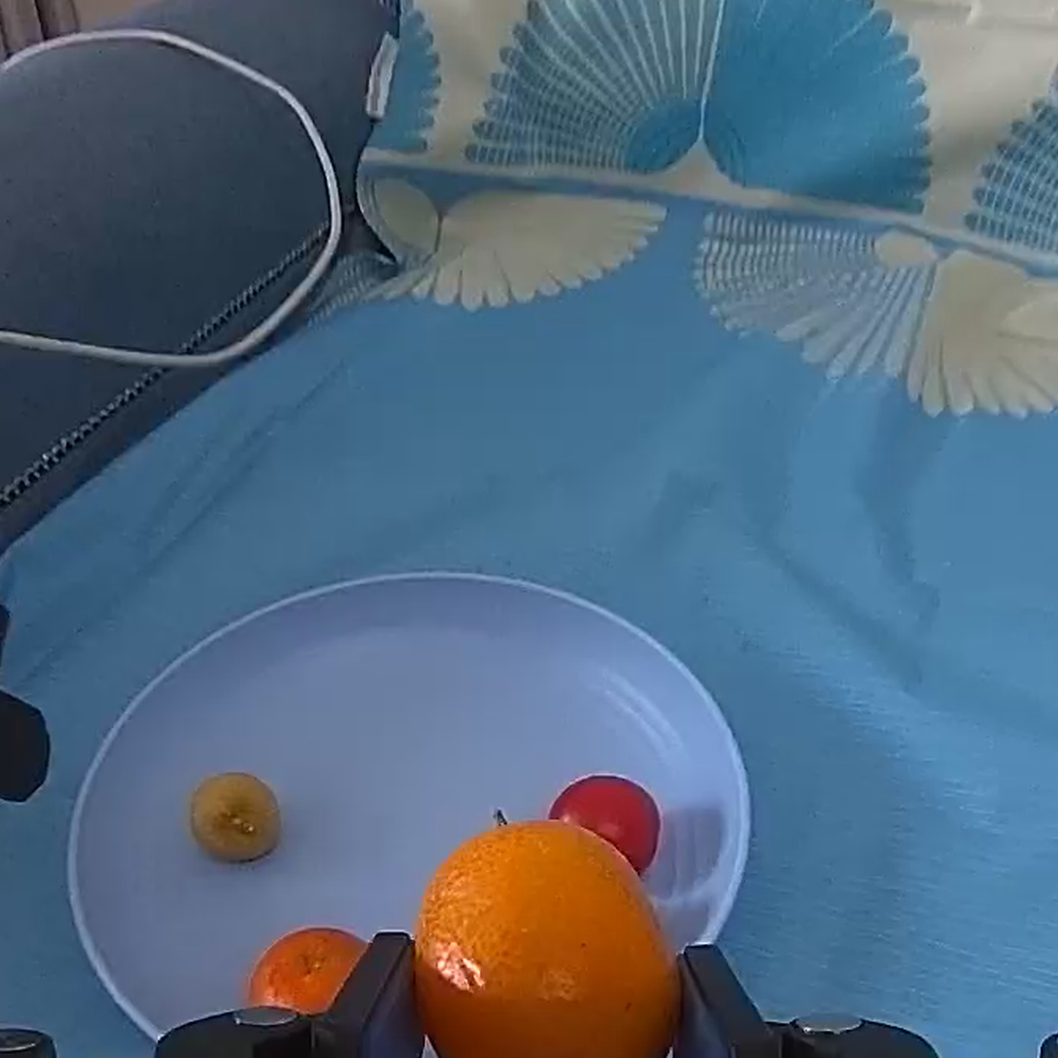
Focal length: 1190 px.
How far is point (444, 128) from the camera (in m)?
0.622
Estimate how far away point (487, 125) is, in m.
0.621
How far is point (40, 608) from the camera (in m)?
0.440
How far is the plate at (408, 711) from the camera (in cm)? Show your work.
True size ≈ 19.9 cm
Opposite edges: (69, 840), (728, 728)
Size in pixels = sqrt((728 - 69)^2 + (840 - 728)^2) = 668 px
Distance from the camera = focal length * true size / size in pixels = 1190 * 19.9 / 668 = 35.5 cm
